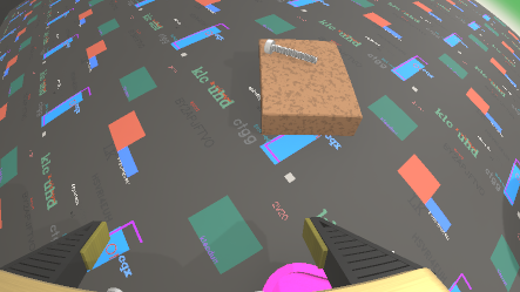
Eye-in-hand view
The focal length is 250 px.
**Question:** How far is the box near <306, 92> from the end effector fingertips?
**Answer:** 11.2 cm

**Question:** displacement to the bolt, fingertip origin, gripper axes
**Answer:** 5.6 cm right, 8.9 cm up, 9.1 cm forward

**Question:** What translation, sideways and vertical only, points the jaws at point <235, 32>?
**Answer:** 2.4 cm right, 11.9 cm up

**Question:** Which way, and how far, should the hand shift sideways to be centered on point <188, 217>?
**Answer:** 1.1 cm left

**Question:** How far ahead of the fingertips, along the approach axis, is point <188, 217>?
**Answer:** 3.5 cm

